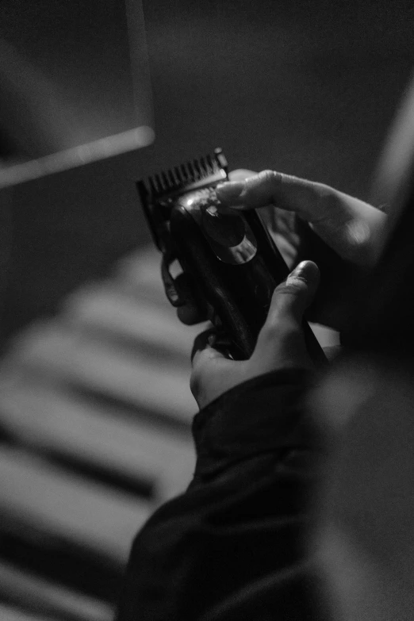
camera range to the hair clipper (millimeters)	374
the clipper blade at (x=177, y=187) camera depth (millimeters)	409
measured depth of pixel (x=63, y=207) (millimeters)	551
lens-to-pixel (x=105, y=318) distance (millimeters)	562
distance camera to pixel (x=270, y=450) (millimeters)	316
real distance pixel (x=105, y=318) to the hair clipper at (x=216, y=251) (millimeters)	213
d(pixel (x=63, y=207), the clipper blade at (x=177, y=187)) (millimeters)	175
